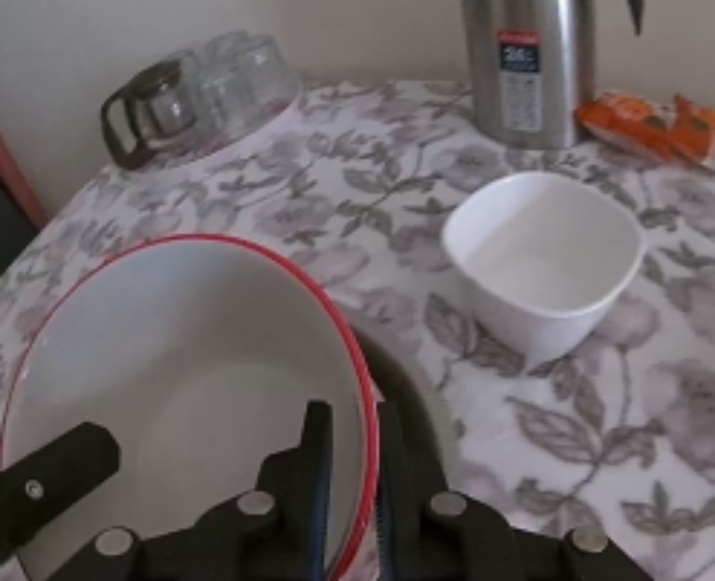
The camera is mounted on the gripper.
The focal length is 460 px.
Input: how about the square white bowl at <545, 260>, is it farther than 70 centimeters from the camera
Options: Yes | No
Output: No
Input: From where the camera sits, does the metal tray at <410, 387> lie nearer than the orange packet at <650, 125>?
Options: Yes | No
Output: Yes
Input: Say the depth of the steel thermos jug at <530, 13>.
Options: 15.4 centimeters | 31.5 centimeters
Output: 31.5 centimeters
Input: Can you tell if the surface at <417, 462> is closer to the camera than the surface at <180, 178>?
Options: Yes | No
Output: Yes
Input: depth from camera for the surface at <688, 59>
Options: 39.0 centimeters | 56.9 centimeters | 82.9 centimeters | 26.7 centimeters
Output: 39.0 centimeters
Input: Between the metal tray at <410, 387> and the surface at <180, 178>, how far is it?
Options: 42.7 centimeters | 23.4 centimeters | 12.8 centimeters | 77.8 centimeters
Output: 42.7 centimeters
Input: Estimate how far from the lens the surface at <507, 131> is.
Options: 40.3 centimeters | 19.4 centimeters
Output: 40.3 centimeters
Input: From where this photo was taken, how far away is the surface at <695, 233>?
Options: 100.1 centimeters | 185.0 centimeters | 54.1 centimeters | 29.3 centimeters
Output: 29.3 centimeters
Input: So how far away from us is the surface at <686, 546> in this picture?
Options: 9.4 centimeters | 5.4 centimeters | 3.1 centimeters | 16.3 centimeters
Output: 16.3 centimeters
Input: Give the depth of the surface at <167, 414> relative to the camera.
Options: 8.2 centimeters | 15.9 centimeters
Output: 15.9 centimeters
